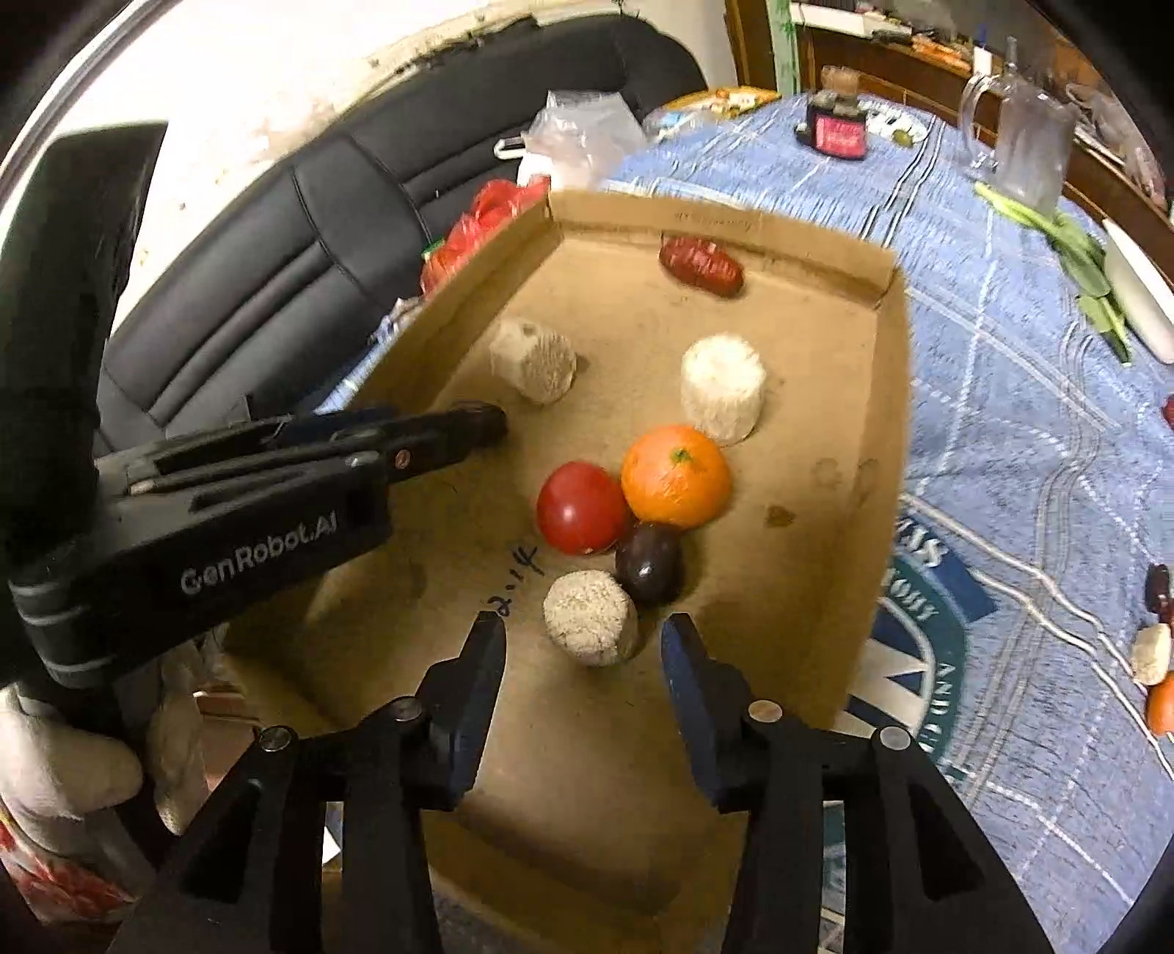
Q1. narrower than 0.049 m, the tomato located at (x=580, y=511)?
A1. yes

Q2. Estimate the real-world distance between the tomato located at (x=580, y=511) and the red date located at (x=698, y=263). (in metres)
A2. 0.142 m

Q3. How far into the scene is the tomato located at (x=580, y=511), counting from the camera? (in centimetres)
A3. 14.1 cm

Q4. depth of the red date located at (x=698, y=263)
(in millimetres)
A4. 191 mm

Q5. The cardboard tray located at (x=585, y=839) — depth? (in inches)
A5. 4.8 in

